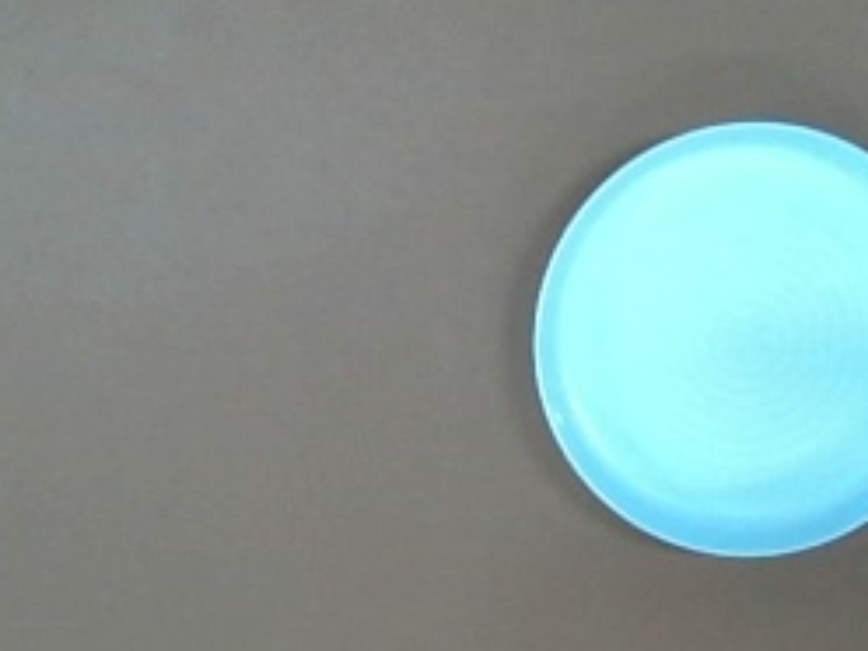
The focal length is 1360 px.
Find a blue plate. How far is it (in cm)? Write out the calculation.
Location: (754, 344)
Edge pixels: (752, 124), (752, 558)
Apparent size = 558 - 124 = 434 px
Actual size ~ 18.6 cm
Depth = focal length * actual size / apparent size = 1360 * 18.6 / 434 = 58.3 cm
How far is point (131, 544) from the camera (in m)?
0.611
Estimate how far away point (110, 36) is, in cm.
57.9
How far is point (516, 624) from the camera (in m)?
0.617
